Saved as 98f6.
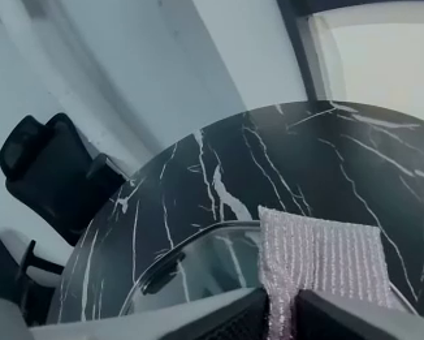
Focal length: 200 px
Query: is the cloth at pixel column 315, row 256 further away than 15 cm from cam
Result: no
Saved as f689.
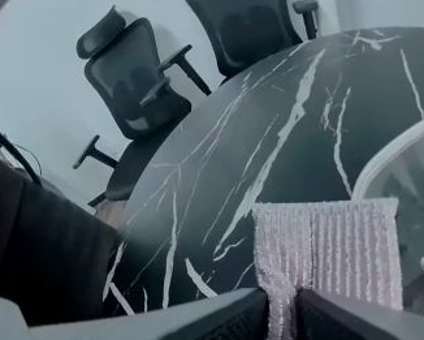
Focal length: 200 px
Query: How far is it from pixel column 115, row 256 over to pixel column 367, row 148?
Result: 32.4 cm
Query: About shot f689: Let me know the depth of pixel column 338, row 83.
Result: 21.4 cm
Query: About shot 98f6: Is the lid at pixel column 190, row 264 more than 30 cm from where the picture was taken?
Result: no
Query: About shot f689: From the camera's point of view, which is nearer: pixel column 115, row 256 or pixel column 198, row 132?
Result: pixel column 115, row 256
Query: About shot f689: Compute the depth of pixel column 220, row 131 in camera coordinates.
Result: 28.4 cm
